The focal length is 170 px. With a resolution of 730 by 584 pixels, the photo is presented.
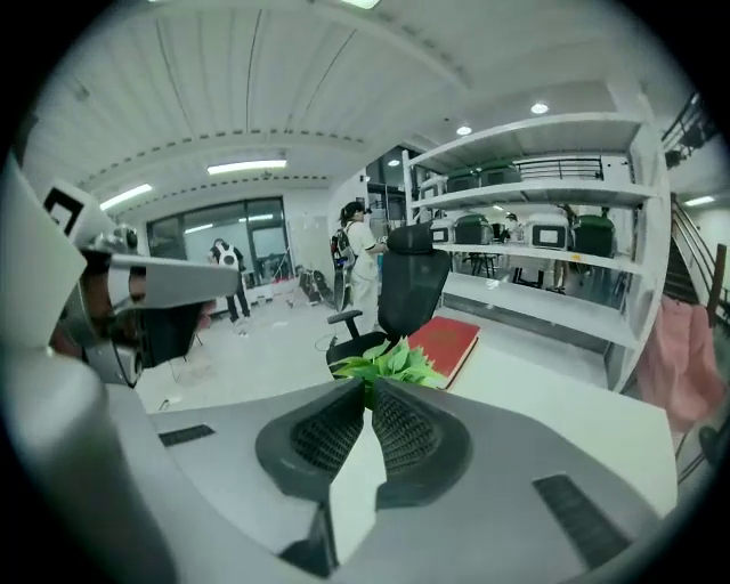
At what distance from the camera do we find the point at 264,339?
217.7 cm

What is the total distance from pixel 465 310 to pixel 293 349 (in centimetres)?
223.2

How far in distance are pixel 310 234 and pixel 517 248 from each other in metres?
3.820

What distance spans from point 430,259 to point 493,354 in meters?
0.549

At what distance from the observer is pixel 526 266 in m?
2.110

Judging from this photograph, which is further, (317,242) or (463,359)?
(317,242)

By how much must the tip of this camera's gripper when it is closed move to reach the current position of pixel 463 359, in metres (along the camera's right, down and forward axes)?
(0.273, 0.132, 0.317)

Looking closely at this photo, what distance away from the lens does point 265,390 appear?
51.50 inches

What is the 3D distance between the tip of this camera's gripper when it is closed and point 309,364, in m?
1.814

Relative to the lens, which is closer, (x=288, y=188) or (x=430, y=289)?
(x=430, y=289)

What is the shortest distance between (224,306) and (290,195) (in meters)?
2.948

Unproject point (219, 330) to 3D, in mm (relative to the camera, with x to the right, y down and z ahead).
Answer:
(-2627, 660, 2470)

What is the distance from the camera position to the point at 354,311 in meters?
1.156

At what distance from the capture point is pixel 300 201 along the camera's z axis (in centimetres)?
381.4

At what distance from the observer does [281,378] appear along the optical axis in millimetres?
1469

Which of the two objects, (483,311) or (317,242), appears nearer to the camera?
(483,311)

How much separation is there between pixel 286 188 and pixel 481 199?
162.97 inches

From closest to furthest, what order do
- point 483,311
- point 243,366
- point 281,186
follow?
point 243,366
point 483,311
point 281,186

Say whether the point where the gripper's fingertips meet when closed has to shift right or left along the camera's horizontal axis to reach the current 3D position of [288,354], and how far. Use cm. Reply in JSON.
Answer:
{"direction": "left", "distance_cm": 92.6}

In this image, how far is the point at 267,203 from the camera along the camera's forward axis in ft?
11.488

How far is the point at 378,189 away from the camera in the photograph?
5237mm

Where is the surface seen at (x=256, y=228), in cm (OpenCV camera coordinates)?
(-261.1, -151.2, 348.6)

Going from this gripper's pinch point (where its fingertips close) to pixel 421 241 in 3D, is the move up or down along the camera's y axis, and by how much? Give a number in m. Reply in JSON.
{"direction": "up", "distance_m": 0.330}

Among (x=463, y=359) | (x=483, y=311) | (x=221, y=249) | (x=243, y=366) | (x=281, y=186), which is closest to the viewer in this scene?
(x=463, y=359)

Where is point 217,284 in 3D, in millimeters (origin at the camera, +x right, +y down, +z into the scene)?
(-124, -7, 116)

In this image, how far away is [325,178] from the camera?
3.699 meters

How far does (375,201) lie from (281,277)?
3826 millimetres
